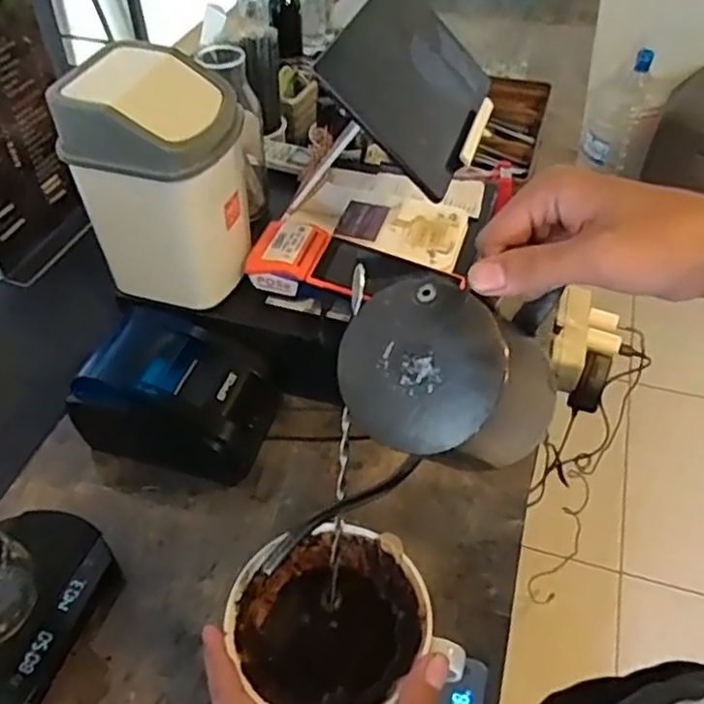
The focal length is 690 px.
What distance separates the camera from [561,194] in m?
0.338

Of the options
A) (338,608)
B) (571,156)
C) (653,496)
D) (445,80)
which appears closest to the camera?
(338,608)

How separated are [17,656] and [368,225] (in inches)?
21.06

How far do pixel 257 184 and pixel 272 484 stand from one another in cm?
35.4

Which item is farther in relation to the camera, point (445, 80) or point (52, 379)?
point (52, 379)

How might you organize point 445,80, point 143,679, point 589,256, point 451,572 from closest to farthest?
point 589,256 < point 143,679 < point 451,572 < point 445,80

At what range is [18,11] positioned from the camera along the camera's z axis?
81.5 centimetres

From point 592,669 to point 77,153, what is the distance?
1506mm

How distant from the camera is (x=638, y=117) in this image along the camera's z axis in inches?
88.50

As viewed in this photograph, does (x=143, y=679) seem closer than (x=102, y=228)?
Yes

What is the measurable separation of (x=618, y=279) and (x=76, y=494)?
0.560 metres

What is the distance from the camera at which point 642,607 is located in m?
1.550

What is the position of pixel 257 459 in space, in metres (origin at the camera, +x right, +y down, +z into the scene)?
(-0.097, 0.110, 0.706)

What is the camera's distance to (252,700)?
1.137 feet

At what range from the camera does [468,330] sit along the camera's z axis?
1.103 ft

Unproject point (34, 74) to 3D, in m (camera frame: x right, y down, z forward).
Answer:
(-0.399, -0.349, 0.862)

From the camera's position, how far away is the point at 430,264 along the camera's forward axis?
735 millimetres

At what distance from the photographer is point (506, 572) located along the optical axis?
61.8 cm

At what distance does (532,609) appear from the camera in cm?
157.1

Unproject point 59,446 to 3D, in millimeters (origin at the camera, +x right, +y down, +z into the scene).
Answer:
(-305, 99, 715)

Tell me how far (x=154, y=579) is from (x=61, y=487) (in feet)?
0.495

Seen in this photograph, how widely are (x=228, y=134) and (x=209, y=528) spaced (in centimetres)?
37.5

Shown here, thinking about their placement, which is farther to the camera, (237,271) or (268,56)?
(268,56)
